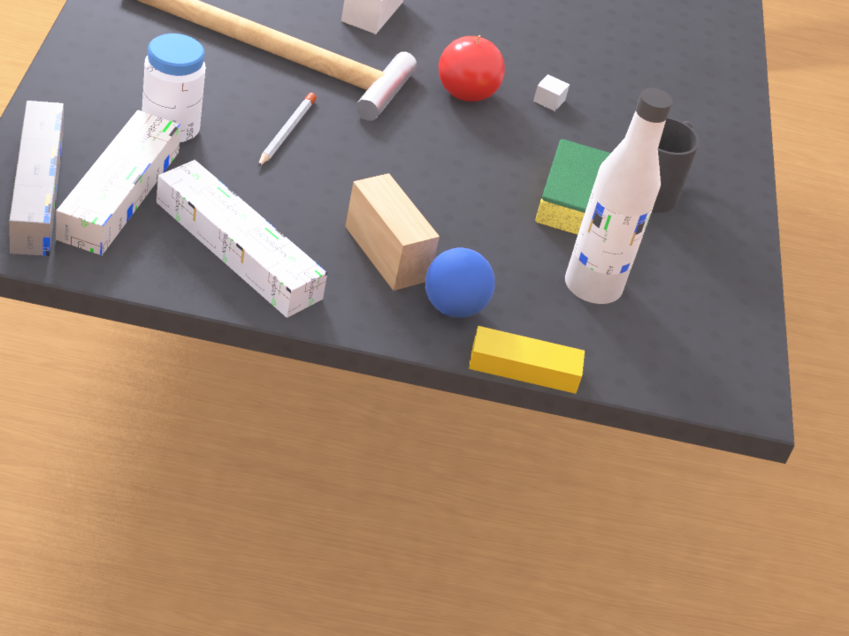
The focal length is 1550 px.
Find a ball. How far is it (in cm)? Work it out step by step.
Position in the image: (460, 283)
Edge pixels: (425, 283), (494, 283)
Apparent span = 494 − 425 = 69 px
Actual span ≈ 6.5 cm
Depth = focal length × actual span / apparent span = 1550 × 6.5 / 69 = 146.0 cm
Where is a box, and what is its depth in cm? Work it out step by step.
Position in the image: (36, 179)
Edge pixels: (16, 176), (57, 180)
Apparent span = √((57 − 16)² + (180 − 176)²) = 41 px
Actual span ≈ 3.9 cm
Depth = focal length × actual span / apparent span = 1550 × 3.9 / 41 = 147.4 cm
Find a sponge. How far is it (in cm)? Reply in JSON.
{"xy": [569, 185], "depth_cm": 161.0}
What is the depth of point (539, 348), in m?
1.444
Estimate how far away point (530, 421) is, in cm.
228.0
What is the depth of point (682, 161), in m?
1.618
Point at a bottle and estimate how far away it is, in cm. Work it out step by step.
Position in the image: (620, 206)
Edge pixels: (593, 185), (652, 205)
Apparent span = √((652 − 593)² + (205 − 185)²) = 62 px
Actual span ≈ 5.8 cm
Depth = focal length × actual span / apparent span = 1550 × 5.8 / 62 = 145.0 cm
